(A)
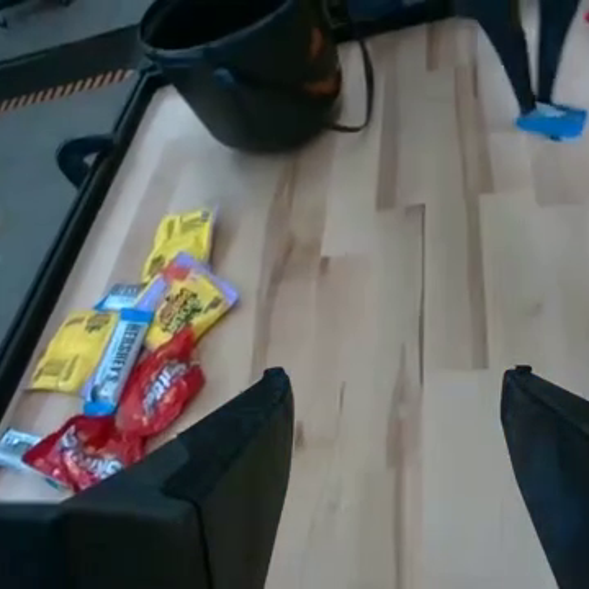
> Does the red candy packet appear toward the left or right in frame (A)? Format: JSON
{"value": "left"}
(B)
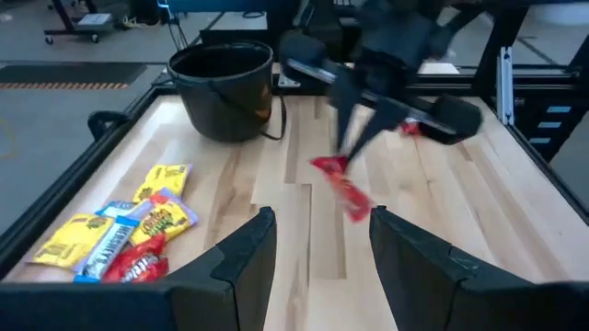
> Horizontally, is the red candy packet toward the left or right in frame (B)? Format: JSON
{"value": "left"}
